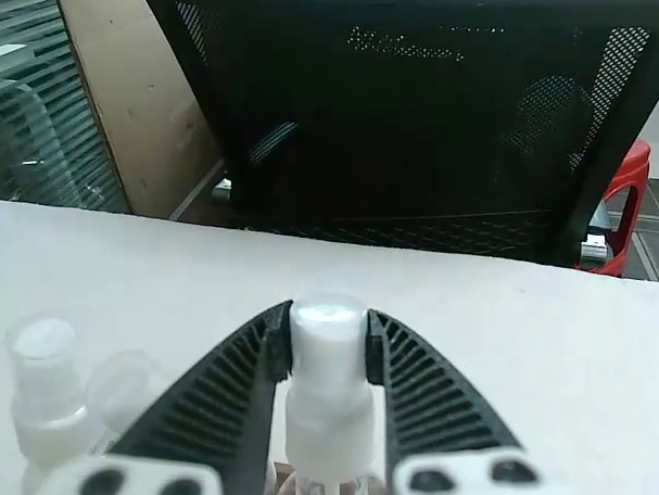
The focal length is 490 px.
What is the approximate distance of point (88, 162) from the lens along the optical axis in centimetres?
107.8

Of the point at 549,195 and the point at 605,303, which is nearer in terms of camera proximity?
the point at 605,303

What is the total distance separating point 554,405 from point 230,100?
423 millimetres

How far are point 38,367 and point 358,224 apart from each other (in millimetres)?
485

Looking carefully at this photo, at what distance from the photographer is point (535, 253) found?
1.877ft

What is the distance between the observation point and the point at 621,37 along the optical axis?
340 mm

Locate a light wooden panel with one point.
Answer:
[137, 112]

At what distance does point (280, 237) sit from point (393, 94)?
170 mm

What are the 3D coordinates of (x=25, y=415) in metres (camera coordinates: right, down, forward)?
(-0.080, 0.044, 0.130)

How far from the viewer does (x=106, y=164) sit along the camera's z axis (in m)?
1.114

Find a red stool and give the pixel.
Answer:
(635, 166)

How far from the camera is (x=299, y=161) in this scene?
1.816 ft

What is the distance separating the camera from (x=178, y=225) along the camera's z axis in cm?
44.4

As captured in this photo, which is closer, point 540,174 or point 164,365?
point 164,365

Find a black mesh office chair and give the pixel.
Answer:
(418, 122)

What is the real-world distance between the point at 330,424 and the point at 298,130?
0.429 metres

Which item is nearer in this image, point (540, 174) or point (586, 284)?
point (586, 284)

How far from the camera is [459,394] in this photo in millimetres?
96

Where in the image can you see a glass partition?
[27,112]

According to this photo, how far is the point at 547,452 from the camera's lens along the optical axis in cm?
25.7

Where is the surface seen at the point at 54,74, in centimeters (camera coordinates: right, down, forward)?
(-53.7, -33.9, 97.6)
